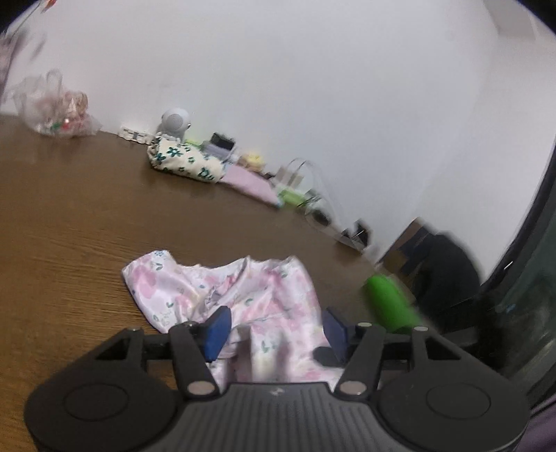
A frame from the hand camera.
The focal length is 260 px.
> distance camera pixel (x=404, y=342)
Around 3.3 inches
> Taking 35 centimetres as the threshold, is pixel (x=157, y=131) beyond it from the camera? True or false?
True
